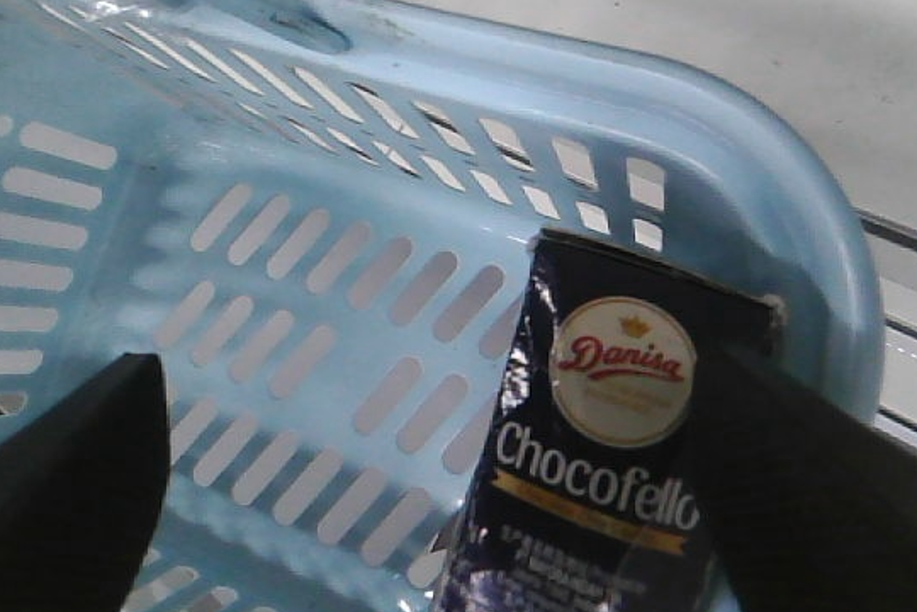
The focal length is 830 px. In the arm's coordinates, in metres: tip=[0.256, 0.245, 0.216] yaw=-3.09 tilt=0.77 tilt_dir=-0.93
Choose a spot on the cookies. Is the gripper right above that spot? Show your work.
Cookies: at (613, 481)
Going straight down, the gripper lands at: (537, 411)
Gap right in the picture ≈ 0.012 m
Gap up in the picture ≈ -0.013 m
Picture right, in the arm's axes = (cos(yaw), sin(yaw)) = (cos(-3.09), sin(-3.09)) = (-0.999, -0.052)
Picture up, in the arm's axes = (-sin(yaw), cos(yaw)) = (0.052, -0.999)
Move = gap right · picture right + gap up · picture up = 0.012 · (-0.999, -0.052) + (-0.013) · (0.052, -0.999) = (-0.013, 0.012) m
New position = tip + move = (0.256, 0.245) + (-0.013, 0.012) = (0.243, 0.257) m
Distance to move = √((-0.013)² + 0.012²) = 0.018 m
Lined up (within 0.02 m)? 0.018 < 0.02, so yes
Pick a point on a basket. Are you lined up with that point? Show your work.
Basket: at (306, 294)
Going straight down, the gripper lands at: (537, 411)
Gap right in the picture ≈ -0.149 m
Gap up in the picture ≈ 0.046 m
Picture right, in the arm's axes = (cos(yaw), sin(yaw)) = (cos(-3.09), sin(-3.09)) = (-0.999, -0.052)
Picture up, in the arm's axes = (-sin(yaw), cos(yaw)) = (0.052, -0.999)
Move = gap right · picture right + gap up · picture up = -0.149 · (-0.999, -0.052) + 0.046 · (0.052, -0.999) = (0.151, -0.038) m
New position = tip + move = (0.256, 0.245) + (0.151, -0.038) = (0.407, 0.207) m
Distance to move = √(0.151² + (-0.038)²) = 0.156 m
Lined up (within 0.02 m)? 0.156 ≥ 0.02, so no
